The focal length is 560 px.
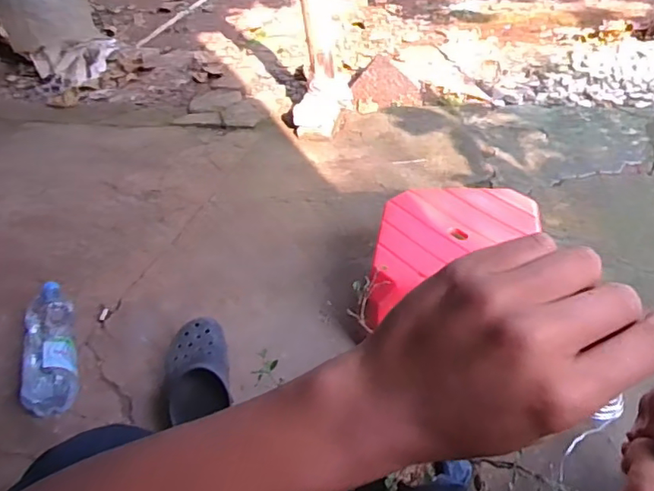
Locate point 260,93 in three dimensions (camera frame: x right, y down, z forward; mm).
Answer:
(-239, -552, 2071)

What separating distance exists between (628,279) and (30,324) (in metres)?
1.154

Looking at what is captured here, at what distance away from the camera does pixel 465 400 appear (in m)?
0.224

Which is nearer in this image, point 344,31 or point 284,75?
point 284,75

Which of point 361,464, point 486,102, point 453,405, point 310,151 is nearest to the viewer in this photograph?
point 453,405

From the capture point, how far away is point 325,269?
123.2 centimetres

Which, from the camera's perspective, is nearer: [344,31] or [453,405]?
[453,405]

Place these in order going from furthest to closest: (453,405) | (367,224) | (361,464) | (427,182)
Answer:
(427,182) > (367,224) > (361,464) > (453,405)

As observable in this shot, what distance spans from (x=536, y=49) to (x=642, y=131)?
31.09 inches

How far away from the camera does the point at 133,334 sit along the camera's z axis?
1.144 metres

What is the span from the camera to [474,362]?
22.3 cm

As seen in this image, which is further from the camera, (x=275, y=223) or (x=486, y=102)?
(x=486, y=102)

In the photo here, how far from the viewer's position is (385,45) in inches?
96.94

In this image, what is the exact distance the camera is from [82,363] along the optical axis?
1.015m

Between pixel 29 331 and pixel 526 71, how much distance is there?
1.799m

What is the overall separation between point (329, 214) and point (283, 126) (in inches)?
23.63

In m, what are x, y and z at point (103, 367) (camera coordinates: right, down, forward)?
(-0.412, 0.226, 1.068)

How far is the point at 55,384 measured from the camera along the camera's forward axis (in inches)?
38.23

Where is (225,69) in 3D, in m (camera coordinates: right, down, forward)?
(-0.415, -0.720, 2.335)

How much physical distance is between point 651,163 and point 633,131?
0.182 metres

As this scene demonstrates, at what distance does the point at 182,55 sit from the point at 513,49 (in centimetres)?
141.0

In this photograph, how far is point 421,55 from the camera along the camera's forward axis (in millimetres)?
2297

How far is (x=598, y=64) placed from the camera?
1.982 meters
